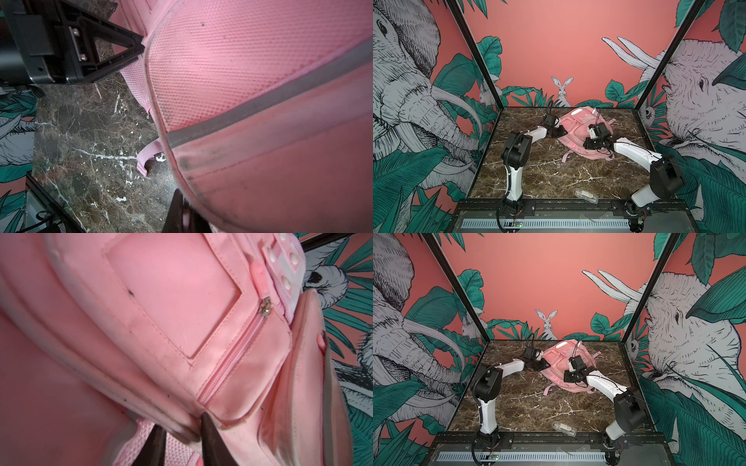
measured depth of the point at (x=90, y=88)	12.5in
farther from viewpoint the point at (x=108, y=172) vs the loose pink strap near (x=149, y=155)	the point at (x=108, y=172)
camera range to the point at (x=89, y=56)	5.3in
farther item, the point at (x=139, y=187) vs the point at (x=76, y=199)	the point at (x=76, y=199)
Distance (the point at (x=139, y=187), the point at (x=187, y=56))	9.5in
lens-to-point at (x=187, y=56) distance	4.2in
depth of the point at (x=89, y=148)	12.7in
